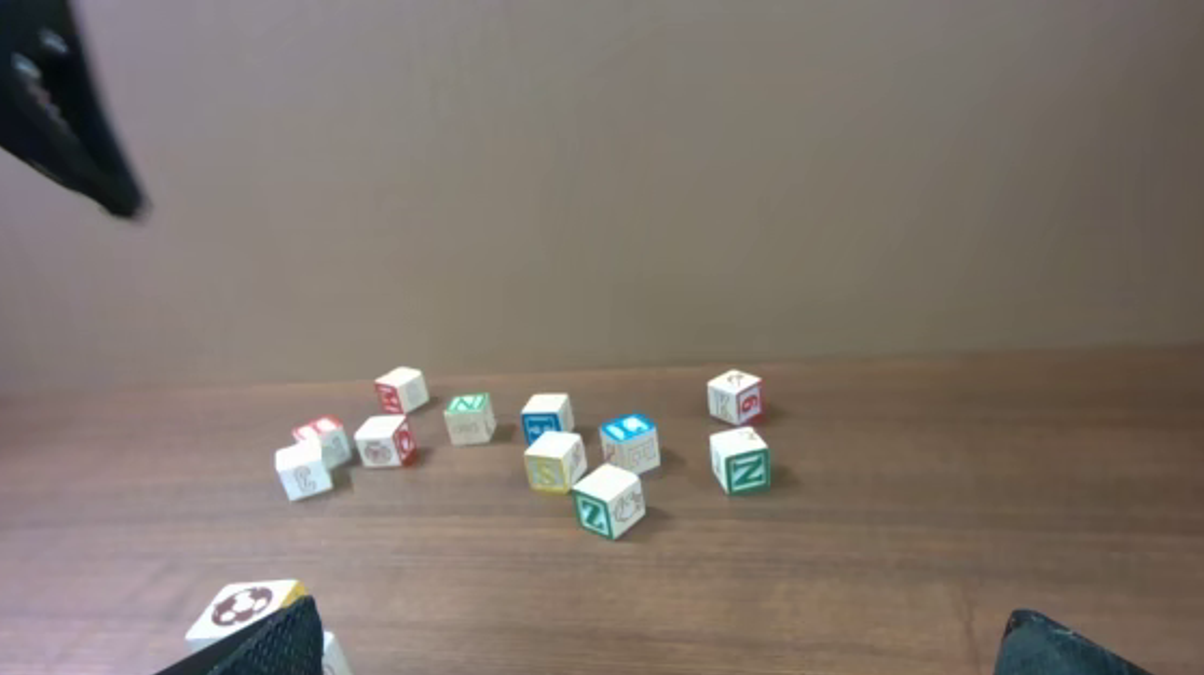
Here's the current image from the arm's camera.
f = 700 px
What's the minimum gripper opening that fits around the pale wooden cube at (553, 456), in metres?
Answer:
That'd be about 0.041 m.
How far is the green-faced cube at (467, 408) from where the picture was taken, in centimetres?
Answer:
54.5 cm or so.
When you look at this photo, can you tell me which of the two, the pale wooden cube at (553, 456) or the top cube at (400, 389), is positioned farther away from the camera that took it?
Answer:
Farther: the top cube
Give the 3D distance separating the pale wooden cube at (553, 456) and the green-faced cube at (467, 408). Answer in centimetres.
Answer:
Roughly 11.6 cm in a straight line.
